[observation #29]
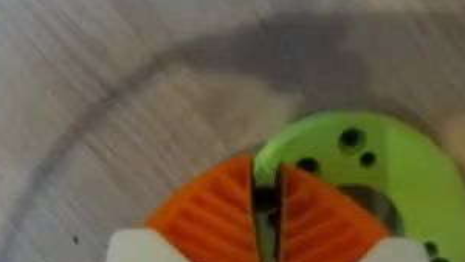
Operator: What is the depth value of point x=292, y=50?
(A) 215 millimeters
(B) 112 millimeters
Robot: (A) 215 millimeters
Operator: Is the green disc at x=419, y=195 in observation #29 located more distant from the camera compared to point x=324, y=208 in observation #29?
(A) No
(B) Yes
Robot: (B) Yes
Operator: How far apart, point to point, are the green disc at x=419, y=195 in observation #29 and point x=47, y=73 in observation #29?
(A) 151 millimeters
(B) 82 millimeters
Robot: (A) 151 millimeters
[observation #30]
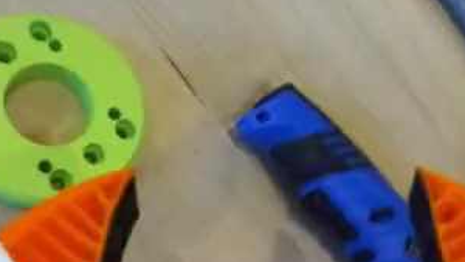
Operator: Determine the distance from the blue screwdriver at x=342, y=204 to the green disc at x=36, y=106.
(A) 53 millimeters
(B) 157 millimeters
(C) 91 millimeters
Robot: (B) 157 millimeters
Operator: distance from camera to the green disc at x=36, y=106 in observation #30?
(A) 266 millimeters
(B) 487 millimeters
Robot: (A) 266 millimeters
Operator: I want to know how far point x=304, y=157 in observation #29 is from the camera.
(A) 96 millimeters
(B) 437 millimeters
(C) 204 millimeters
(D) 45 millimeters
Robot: (C) 204 millimeters
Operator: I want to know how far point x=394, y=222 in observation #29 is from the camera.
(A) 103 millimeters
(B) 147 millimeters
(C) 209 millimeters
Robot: (C) 209 millimeters
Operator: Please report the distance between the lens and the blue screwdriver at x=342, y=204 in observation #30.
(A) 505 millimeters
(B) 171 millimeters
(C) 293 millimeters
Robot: (C) 293 millimeters
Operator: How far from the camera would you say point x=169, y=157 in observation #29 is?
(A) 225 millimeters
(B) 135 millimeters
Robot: (A) 225 millimeters
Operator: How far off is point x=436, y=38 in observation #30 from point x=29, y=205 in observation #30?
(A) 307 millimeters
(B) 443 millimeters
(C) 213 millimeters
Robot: (A) 307 millimeters
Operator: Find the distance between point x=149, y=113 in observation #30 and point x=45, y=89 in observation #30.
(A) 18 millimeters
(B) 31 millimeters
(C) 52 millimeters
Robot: (C) 52 millimeters
